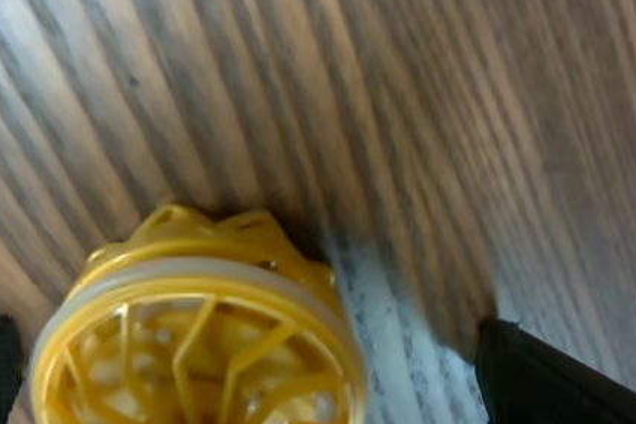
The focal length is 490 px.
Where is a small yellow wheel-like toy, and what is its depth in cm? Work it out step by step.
Pixel: (202, 342)
Opposite edges: (50, 322), (344, 322)
Span in pixels = 344 - 50 = 294 px
True span ~ 4.5 cm
Depth = focal length * true span / span in pixels = 490 * 4.5 / 294 = 7.5 cm
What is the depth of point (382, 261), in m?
0.094
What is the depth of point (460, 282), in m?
0.096
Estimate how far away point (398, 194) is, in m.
0.089
